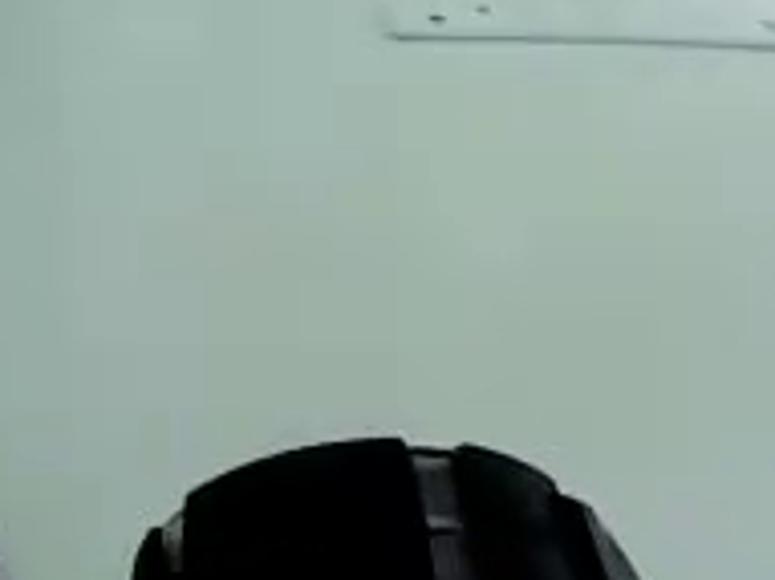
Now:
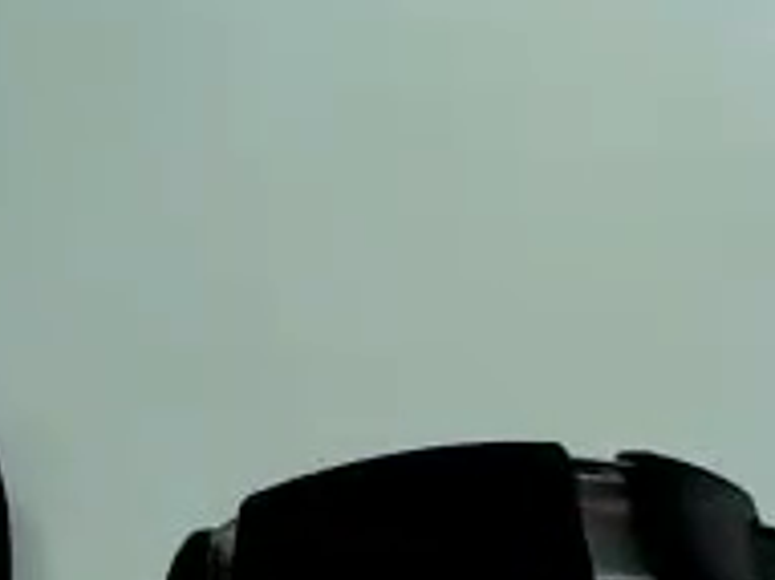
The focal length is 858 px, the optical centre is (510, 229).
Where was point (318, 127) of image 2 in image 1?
[221, 244]
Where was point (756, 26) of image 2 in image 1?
[608, 111]
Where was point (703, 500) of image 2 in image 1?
[514, 478]
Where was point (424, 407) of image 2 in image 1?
hidden
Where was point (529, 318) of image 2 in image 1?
[413, 386]
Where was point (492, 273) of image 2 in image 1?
[379, 353]
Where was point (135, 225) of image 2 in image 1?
[73, 340]
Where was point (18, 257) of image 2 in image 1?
out of view
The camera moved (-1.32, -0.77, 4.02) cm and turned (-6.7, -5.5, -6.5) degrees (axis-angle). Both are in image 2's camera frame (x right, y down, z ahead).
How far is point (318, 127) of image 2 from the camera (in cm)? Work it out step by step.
Match in image 1: (221, 244)
Lens distortion: too large to triangulate
Estimated depth ≈ 27.0 cm
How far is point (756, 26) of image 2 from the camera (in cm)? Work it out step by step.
Match in image 1: (608, 111)
Lens distortion: too large to triangulate
Estimated depth ≈ 37.5 cm
